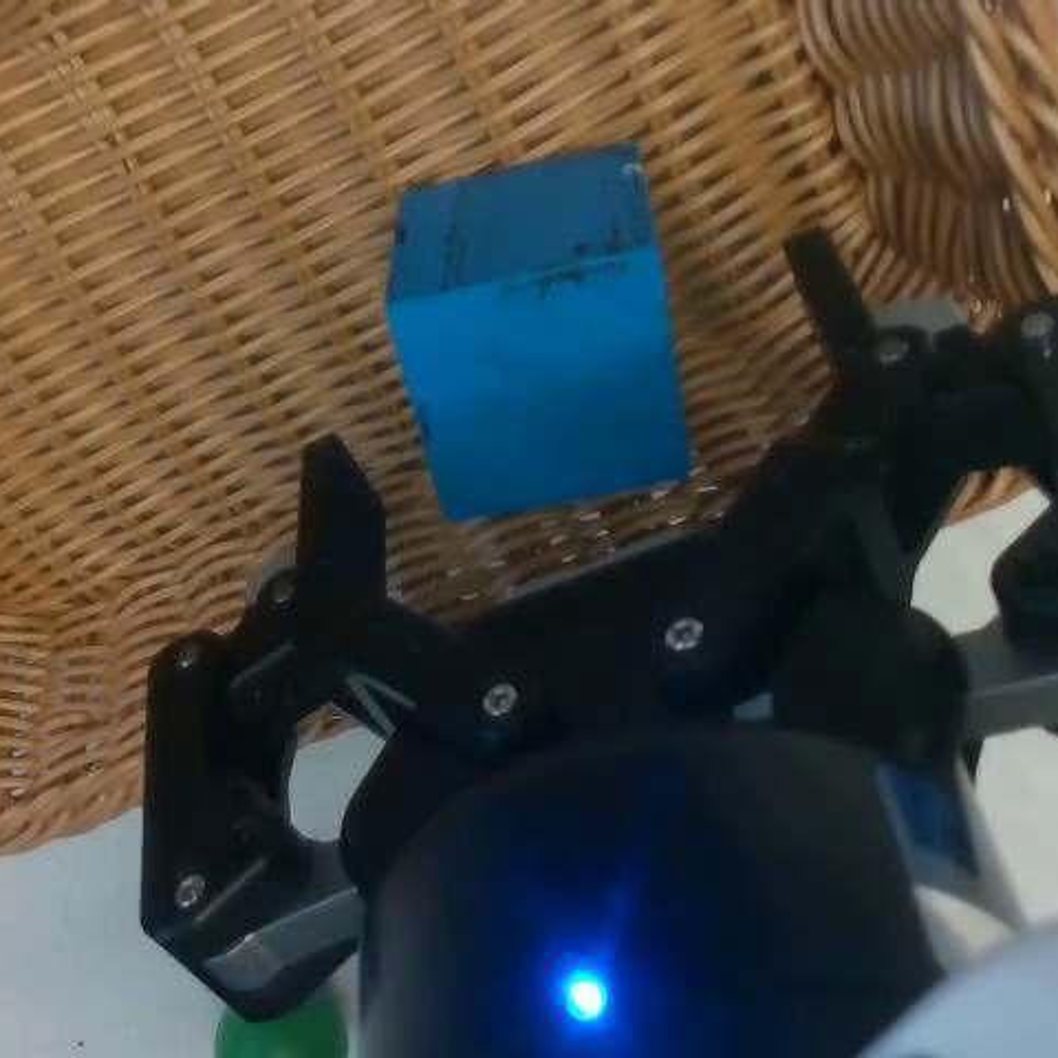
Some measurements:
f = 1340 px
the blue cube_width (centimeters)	4.8
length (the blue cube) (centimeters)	7.0
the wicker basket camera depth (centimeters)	31.9
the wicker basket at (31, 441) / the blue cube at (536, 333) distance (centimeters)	13.9
